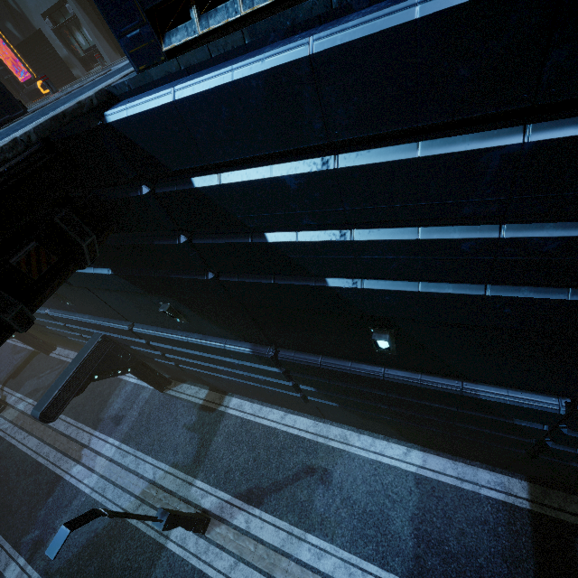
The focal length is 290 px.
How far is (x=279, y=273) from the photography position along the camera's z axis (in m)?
4.61

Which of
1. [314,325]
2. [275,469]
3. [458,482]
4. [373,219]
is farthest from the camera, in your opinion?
[275,469]

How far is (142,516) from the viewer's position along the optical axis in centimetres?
872

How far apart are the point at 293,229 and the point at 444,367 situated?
4.07 meters

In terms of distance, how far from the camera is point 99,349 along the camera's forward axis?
40.4 feet

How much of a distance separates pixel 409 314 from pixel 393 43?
3.29 metres

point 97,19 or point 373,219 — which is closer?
point 373,219

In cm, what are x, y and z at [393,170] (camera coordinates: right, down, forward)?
(98, -111, 271)

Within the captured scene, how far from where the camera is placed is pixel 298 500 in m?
10.4

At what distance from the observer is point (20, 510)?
13.8 meters

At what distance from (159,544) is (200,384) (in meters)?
6.22

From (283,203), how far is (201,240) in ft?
5.95

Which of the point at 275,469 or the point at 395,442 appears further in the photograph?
the point at 275,469

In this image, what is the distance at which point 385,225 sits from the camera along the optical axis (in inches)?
134

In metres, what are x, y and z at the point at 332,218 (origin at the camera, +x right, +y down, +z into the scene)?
(0.51, -0.83, 3.39)

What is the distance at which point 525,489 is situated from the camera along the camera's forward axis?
345 inches

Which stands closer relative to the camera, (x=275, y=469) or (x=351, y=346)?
(x=351, y=346)

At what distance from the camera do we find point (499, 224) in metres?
2.87

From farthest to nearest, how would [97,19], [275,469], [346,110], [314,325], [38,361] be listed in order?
[38,361], [97,19], [275,469], [314,325], [346,110]

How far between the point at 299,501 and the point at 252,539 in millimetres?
2018

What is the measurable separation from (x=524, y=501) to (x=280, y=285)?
33.8 feet

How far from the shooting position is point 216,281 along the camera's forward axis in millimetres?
5641

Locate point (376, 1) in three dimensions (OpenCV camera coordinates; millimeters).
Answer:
(660, -2177, 2188)
